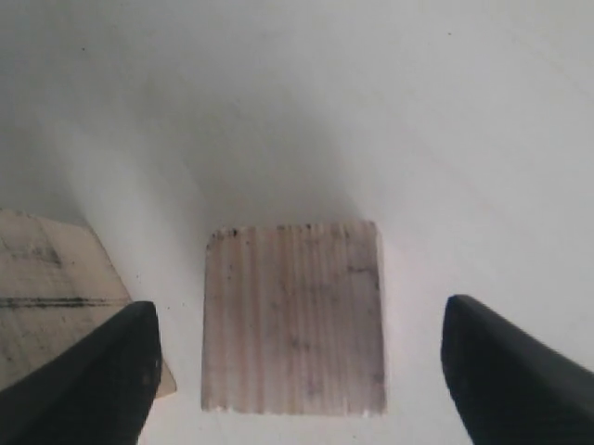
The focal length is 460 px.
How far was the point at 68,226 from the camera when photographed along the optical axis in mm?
191

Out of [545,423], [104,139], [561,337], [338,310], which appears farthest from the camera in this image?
[104,139]

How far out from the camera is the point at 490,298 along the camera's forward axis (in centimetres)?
16.0

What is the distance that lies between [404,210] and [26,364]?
0.429 feet

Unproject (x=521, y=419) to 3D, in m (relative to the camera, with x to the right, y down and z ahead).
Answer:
(0.041, 0.039, 0.083)

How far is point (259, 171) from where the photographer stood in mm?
193

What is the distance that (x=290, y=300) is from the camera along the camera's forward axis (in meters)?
0.124

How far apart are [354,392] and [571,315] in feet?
0.282

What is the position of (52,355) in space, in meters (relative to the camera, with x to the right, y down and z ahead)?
(-0.071, 0.044, 0.135)

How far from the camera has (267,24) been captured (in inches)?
8.20

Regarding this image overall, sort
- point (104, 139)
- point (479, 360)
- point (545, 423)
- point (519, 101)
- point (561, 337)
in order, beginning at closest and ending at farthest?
point (545, 423), point (479, 360), point (561, 337), point (519, 101), point (104, 139)

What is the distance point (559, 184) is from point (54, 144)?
0.717 feet

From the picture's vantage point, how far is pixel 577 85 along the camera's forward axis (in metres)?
0.169

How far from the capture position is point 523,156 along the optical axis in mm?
168

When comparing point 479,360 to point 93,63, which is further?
point 93,63

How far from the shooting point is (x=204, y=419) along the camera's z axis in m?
0.174

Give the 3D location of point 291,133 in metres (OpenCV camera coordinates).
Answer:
(-0.002, -0.031, 0.193)

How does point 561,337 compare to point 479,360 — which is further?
point 561,337

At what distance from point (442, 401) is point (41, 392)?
0.416 feet

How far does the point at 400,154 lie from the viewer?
180 mm

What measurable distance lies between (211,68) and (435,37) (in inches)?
3.88

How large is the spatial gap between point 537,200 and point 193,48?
160 mm

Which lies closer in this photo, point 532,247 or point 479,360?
point 479,360
